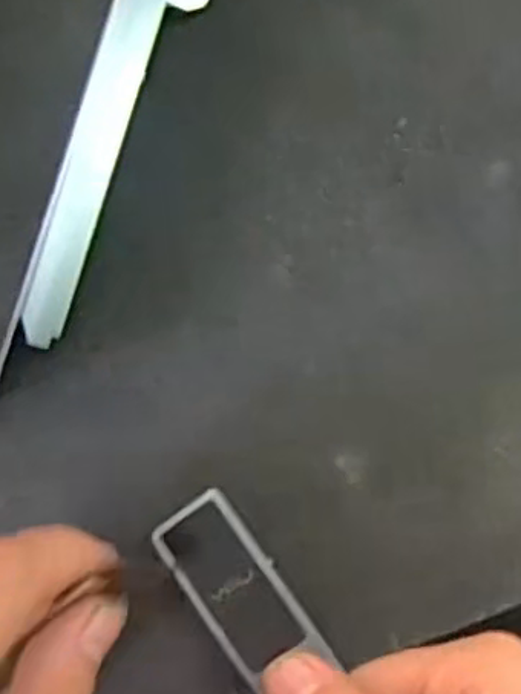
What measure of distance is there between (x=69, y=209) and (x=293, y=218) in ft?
0.244

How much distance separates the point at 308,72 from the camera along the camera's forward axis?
0.300 metres

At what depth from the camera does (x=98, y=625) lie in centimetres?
23.5

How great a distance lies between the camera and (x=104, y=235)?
0.280m

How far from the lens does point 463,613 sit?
0.924 feet

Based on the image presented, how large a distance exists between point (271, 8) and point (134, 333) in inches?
4.82

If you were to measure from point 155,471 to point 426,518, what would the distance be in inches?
3.58

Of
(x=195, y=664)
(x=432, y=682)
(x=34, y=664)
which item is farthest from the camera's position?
(x=195, y=664)

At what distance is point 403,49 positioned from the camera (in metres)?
0.301

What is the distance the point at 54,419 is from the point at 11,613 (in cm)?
8.6

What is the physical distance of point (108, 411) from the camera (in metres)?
0.282

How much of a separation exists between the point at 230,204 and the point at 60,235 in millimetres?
58

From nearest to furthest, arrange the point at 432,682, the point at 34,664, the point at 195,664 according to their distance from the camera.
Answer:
the point at 34,664, the point at 432,682, the point at 195,664

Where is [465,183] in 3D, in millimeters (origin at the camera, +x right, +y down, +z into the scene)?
(70, -56, 296)

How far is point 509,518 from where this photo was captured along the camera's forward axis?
0.284 meters

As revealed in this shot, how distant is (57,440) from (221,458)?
2.11 inches

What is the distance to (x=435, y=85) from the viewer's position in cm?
29.9

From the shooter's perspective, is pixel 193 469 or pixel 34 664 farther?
pixel 193 469

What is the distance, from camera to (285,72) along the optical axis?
29.9 cm

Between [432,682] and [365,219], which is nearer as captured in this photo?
[432,682]

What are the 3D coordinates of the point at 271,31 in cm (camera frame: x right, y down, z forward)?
(0.4, -10.9, 29.9)

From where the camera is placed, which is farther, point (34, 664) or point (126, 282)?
point (126, 282)

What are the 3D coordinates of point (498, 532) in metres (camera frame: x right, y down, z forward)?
(0.079, 0.061, 0.284)
